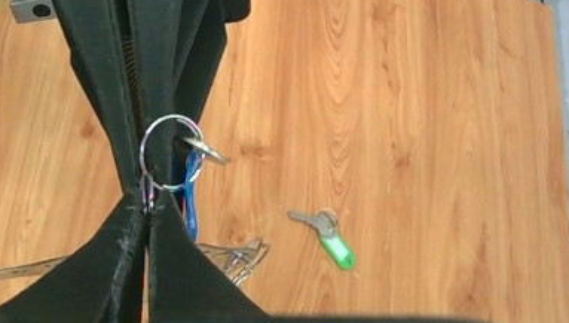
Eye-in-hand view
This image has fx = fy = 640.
Pixel (459,58) has a depth from the camera of 83.0 cm.
In the depth comparison of pixel (101,75) and pixel (85,276), the closer one is pixel (85,276).
Measured from the camera, pixel (444,288) is 72.0 cm away.
Between pixel (137,198) and pixel (283,14), the nearer to the camera turns out to be pixel (137,198).
Looking through the camera, pixel (474,93) is about 82.5 cm away.
The segment joining pixel (459,58) and pixel (137,198) has a length of 74.9 cm.
